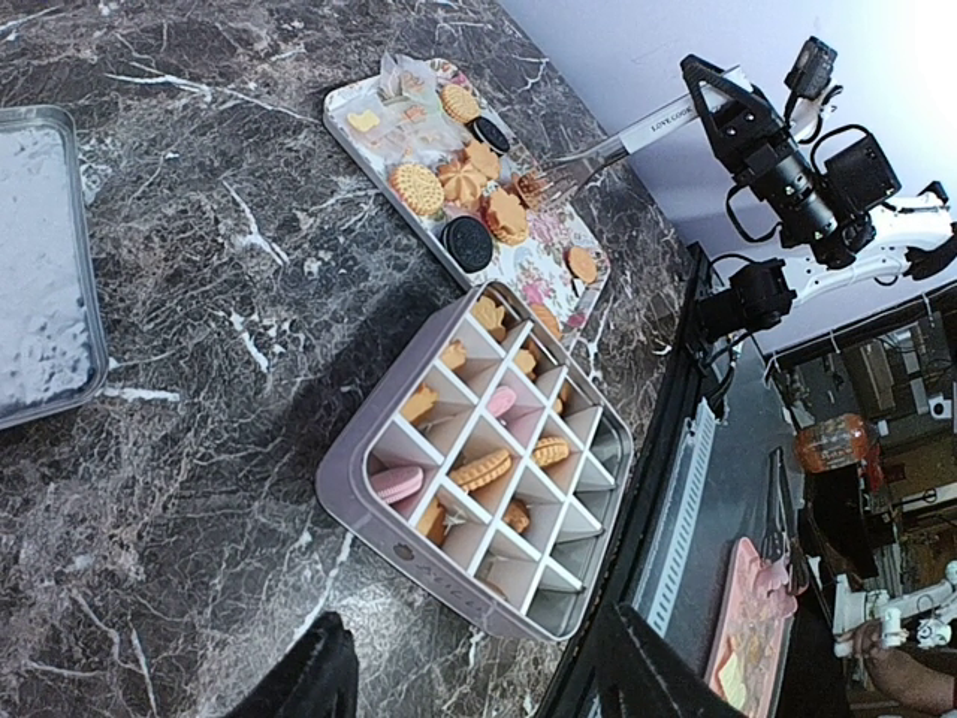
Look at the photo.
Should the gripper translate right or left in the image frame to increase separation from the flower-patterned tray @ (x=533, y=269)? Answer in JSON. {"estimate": "left"}
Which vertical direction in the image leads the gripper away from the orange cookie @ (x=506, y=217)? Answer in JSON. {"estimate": "down"}
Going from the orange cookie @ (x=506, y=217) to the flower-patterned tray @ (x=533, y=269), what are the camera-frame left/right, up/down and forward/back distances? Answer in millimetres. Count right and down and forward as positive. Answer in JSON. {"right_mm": 28, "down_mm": 38, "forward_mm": 44}
